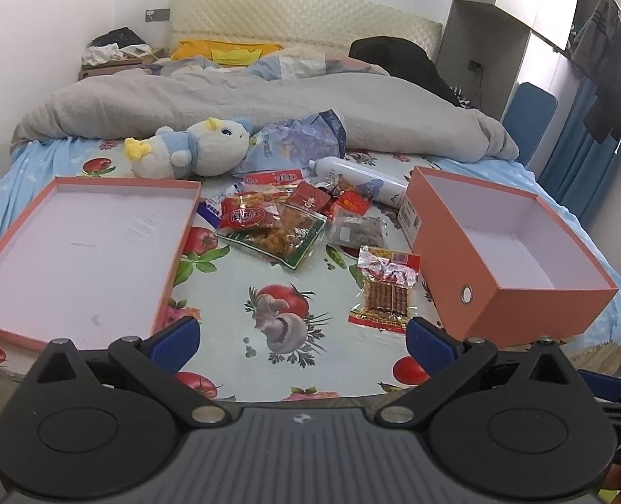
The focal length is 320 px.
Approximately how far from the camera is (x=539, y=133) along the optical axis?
1497 millimetres

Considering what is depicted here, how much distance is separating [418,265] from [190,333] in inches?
16.06

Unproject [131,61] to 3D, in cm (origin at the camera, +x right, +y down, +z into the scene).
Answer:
(-100.7, -107.3, 135.9)

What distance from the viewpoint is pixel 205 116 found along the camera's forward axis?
67.3 centimetres

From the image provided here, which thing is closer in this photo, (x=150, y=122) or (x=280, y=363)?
(x=280, y=363)

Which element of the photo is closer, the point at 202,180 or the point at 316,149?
the point at 202,180

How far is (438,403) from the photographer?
0.209 ft

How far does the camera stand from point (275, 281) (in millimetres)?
425

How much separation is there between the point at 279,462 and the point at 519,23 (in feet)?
7.811

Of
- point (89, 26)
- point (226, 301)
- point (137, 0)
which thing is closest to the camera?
point (226, 301)

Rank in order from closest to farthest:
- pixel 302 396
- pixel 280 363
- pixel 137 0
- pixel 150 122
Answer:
pixel 302 396 → pixel 280 363 → pixel 150 122 → pixel 137 0

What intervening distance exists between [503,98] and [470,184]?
71.27 inches

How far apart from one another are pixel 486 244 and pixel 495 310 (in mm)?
319

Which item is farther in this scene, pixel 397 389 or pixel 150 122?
pixel 150 122

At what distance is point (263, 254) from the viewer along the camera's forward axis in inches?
18.17

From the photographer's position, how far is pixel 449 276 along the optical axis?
0.407 m

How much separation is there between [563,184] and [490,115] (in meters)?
0.873

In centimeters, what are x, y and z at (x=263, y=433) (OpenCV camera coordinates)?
(-0.9, 3.6, 5.5)

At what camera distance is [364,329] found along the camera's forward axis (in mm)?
390

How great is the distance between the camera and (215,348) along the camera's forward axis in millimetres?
330

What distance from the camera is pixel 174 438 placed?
5.0 cm

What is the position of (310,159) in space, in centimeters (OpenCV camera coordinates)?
(0.1, -19.3, 64.9)

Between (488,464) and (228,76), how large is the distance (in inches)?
42.80
